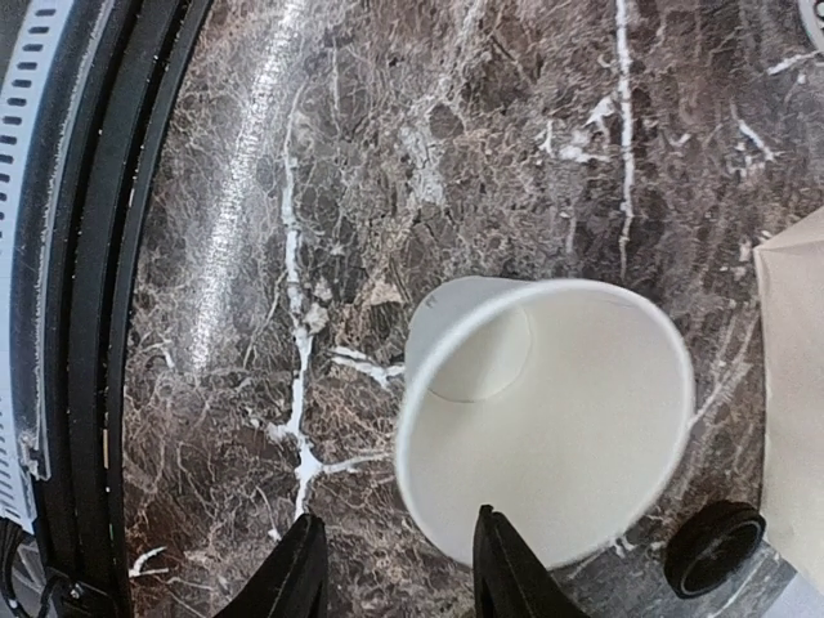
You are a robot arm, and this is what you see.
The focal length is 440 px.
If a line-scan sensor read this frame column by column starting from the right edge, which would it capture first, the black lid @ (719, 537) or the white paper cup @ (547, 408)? The black lid
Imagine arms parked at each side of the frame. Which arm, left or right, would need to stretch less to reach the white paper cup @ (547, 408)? Right
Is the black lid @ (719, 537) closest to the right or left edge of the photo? Right
